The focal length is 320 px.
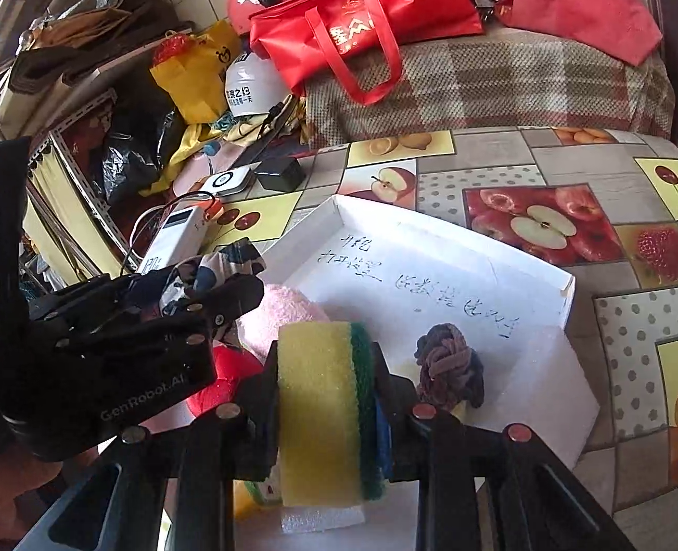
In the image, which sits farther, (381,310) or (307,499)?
(381,310)

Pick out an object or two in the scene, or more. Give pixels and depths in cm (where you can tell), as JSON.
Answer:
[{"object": "yellow-and-green sponge", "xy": [322, 410], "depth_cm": 8.9}, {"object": "pink plush", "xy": [283, 316]}, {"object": "knotted brown cloth ball", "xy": [450, 373], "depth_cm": 16.2}]

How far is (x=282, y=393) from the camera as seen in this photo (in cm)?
9.3

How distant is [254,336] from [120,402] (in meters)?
0.16

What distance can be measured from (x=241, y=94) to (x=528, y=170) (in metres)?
0.63

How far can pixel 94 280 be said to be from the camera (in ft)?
0.51

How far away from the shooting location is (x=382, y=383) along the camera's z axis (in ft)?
0.31

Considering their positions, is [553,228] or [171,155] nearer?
[553,228]

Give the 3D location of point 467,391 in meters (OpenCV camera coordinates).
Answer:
(0.080, 0.072, 0.178)

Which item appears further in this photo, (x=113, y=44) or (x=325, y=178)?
(x=113, y=44)

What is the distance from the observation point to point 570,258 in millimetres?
234

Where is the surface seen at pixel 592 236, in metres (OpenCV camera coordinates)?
(0.247, -0.035, 0.236)

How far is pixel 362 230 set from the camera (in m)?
0.34

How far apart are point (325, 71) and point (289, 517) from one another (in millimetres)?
608

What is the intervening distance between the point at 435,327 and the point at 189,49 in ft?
2.70

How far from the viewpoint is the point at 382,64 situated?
45.5cm

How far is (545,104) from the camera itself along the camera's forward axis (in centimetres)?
41.3

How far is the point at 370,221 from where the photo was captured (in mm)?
317
